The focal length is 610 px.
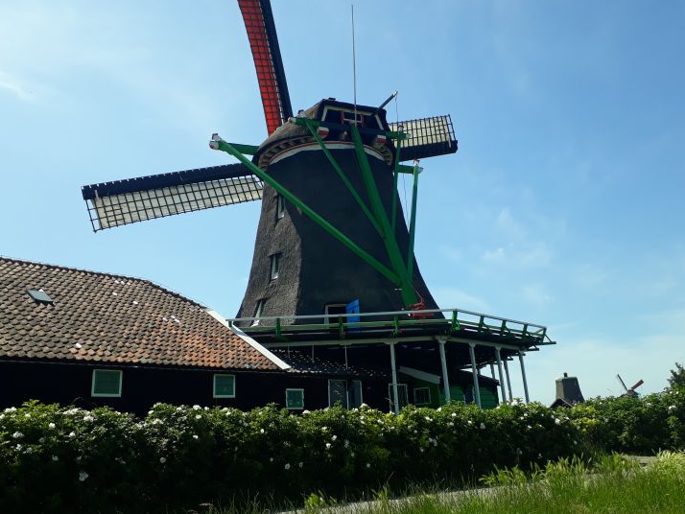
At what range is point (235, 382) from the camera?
63.1ft

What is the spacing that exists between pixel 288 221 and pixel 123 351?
11848 millimetres

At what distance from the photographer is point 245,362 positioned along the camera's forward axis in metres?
18.8

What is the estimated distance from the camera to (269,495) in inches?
429

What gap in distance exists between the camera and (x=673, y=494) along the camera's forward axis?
25.6 feet

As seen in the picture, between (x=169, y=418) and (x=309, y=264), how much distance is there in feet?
49.3

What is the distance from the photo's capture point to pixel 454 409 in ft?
46.5

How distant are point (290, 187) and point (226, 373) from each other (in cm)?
1108

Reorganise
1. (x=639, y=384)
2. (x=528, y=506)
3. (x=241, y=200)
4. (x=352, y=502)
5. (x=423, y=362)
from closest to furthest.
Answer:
(x=528, y=506)
(x=352, y=502)
(x=423, y=362)
(x=241, y=200)
(x=639, y=384)

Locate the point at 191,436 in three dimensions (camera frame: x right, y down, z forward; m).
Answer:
(-2.61, 3.11, 10.68)

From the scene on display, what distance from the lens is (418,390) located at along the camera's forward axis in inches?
999

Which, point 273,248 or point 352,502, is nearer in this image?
point 352,502

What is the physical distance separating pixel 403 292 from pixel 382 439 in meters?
12.9

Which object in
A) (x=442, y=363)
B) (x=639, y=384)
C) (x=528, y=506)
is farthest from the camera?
(x=639, y=384)

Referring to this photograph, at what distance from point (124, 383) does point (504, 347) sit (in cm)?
1484

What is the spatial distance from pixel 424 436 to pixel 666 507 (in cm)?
603

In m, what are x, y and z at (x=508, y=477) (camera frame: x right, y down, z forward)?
(2.40, 3.17, 8.84)

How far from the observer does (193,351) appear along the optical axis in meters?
18.6

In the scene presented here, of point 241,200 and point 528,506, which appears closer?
point 528,506

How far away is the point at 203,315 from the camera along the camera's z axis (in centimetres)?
2169

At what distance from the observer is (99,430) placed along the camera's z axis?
997 centimetres

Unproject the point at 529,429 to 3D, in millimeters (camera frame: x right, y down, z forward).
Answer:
(4456, 4109, 14594)

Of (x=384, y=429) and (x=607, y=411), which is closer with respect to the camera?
(x=384, y=429)
